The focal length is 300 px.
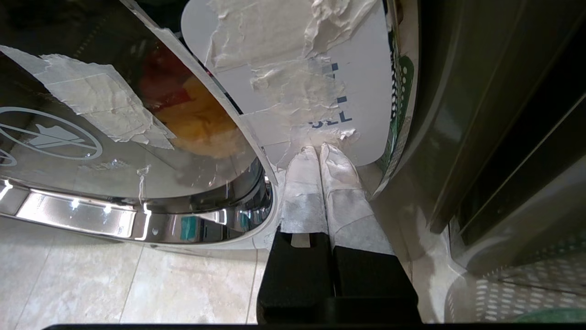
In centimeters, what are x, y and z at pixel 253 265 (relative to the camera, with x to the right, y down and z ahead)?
(-9.4, 23.9, 70.2)

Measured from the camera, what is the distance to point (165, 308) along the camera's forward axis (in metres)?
0.721

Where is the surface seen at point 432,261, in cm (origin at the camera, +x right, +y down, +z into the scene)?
(28.4, 19.8, 59.8)

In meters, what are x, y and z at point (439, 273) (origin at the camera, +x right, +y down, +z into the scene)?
(0.293, 0.217, 0.586)

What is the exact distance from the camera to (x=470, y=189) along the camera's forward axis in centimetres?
33.4

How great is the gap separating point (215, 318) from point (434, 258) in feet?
1.636

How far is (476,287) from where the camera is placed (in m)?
0.552

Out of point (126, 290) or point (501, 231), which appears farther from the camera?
point (126, 290)

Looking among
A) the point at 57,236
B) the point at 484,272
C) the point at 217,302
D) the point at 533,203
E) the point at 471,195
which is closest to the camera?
the point at 533,203

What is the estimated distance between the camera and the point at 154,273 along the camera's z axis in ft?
2.536

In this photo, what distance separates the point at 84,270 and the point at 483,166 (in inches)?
39.94

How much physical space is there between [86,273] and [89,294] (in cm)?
6.8

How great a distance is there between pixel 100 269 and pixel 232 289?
1.401 ft

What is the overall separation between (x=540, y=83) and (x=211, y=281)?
723 millimetres

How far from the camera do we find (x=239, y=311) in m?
0.666

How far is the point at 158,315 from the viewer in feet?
2.362

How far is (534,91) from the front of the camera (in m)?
0.183

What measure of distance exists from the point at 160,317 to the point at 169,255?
0.147 metres

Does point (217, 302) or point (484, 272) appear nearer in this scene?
point (484, 272)

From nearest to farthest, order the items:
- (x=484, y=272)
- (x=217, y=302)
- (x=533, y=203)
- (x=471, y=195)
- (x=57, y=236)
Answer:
(x=533, y=203)
(x=471, y=195)
(x=484, y=272)
(x=217, y=302)
(x=57, y=236)

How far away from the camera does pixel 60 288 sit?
0.848 meters

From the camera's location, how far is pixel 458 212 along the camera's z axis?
1.323 feet

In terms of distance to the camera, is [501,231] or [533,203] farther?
[501,231]
